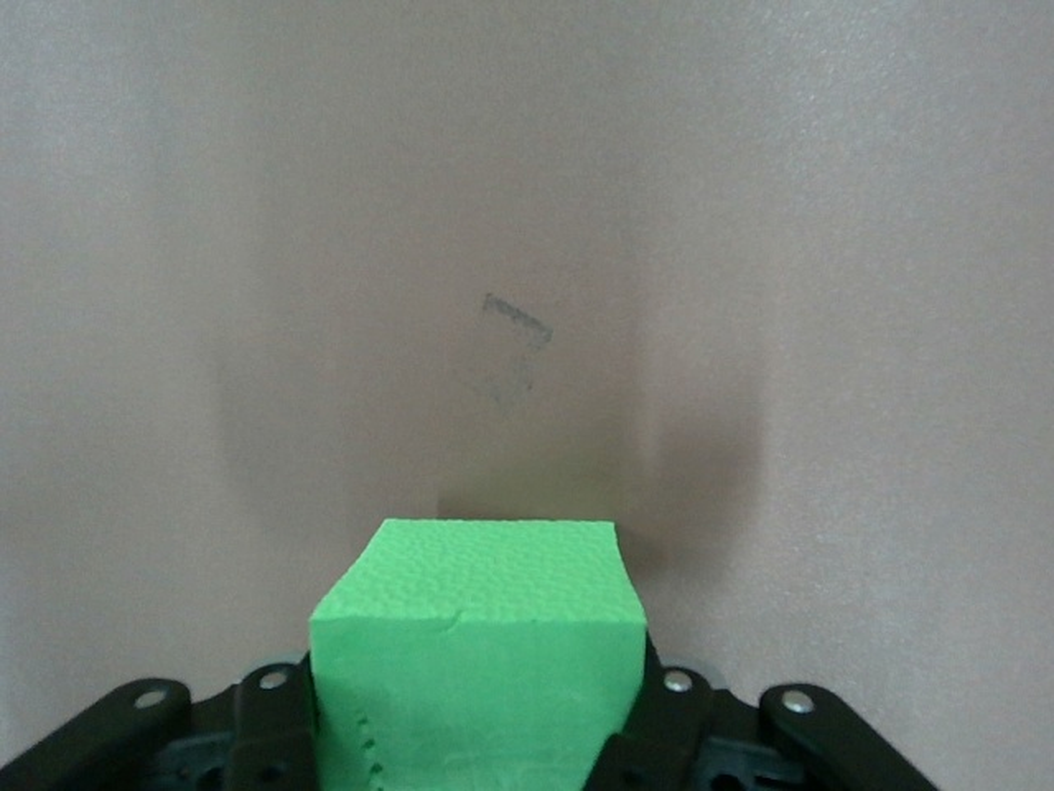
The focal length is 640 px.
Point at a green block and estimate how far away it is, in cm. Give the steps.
Position in the image: (478, 646)
Edge pixels: (312, 655), (643, 655)
Size in the image = 643 − 312 = 331 px
True size ≈ 5.9 cm
Depth = focal length × true size ÷ size in the image = 640 × 5.9 ÷ 331 = 11.4 cm
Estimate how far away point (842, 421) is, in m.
0.152
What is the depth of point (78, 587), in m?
0.203
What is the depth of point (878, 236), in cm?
14.5
